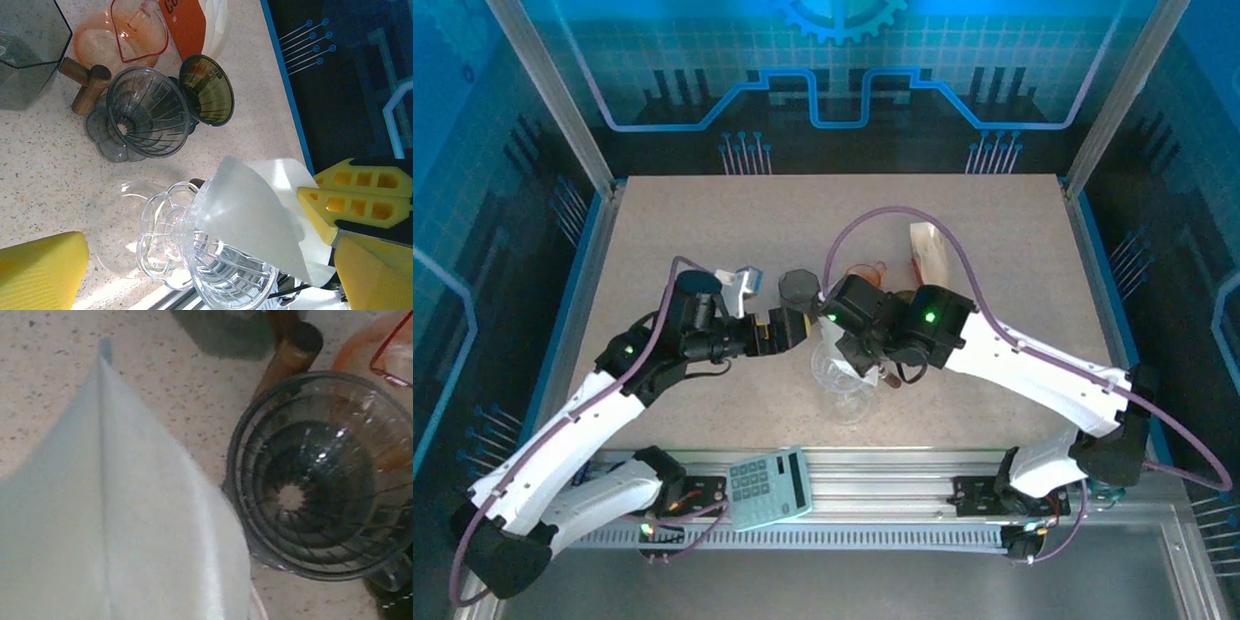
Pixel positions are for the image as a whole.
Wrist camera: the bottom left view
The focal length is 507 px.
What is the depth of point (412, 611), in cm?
31.7
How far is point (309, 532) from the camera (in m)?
0.296
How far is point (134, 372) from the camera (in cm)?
32.5
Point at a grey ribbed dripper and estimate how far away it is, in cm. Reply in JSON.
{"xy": [330, 472], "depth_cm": 30.7}
